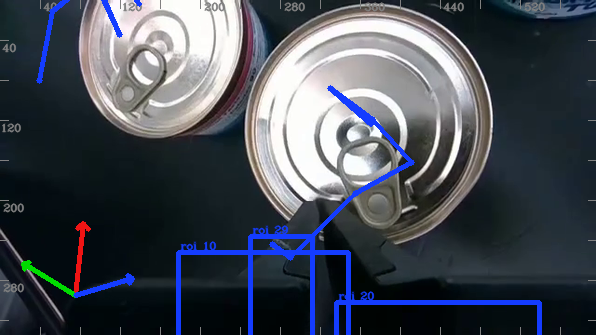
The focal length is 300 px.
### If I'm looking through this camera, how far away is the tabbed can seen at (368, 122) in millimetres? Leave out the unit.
124

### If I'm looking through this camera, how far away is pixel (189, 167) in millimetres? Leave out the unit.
179

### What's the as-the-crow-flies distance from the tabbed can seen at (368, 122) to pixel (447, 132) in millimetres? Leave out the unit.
30

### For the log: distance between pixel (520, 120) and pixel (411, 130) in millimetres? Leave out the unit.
51

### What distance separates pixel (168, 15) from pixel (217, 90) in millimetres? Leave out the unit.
42

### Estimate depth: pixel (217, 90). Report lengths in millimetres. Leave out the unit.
132

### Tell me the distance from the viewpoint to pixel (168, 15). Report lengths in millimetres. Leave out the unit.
136

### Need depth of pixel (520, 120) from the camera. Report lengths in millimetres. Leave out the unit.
129

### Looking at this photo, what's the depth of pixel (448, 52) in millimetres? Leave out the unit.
113

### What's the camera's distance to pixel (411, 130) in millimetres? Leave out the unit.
121

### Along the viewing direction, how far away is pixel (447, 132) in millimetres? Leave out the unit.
117

